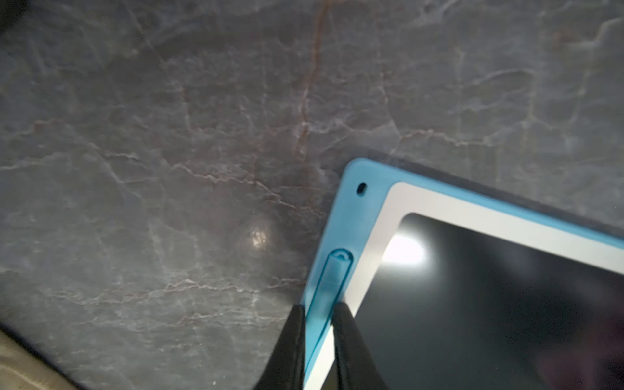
1. sideways and vertical correction to aim the gripper at the blue-framed tablet located at 479,289?
Options: 6.7 centimetres to the left and 1.6 centimetres up | 6.7 centimetres to the right and 1.6 centimetres up
6.7 centimetres to the right and 1.6 centimetres up
